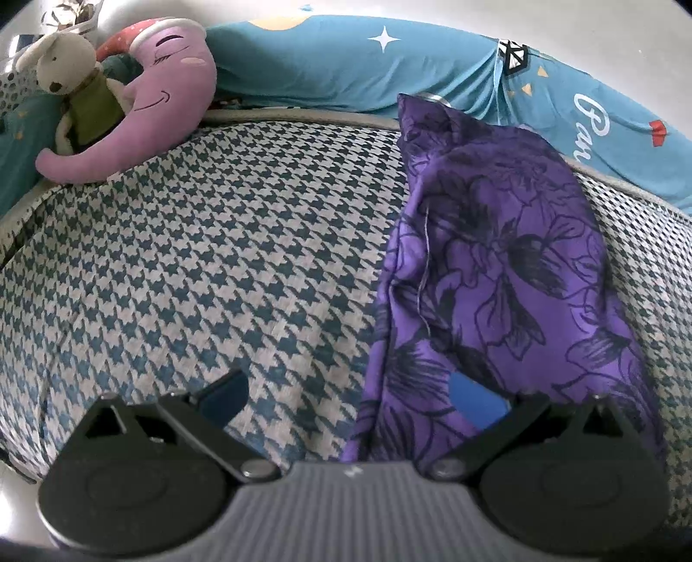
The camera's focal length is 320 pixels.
Measured in 3D, the distance from the teal pillow at (337, 61) to the houndstooth bed at (216, 242) is 34.7 centimeters.
Measured point to point, pixel (547, 188) and pixel (566, 189) are 2.8 centimeters apart.
Depth comparison of pixel (517, 374) and the houndstooth bed at (216, 242): the farther is the houndstooth bed at (216, 242).
From the lens, pixel (547, 188) is about 25.6 centimeters away.
By my estimate, pixel (566, 189) is 26.0 centimeters from the camera.
The estimated depth of the teal pillow at (337, 61) from the camera is 38.7 centimeters.
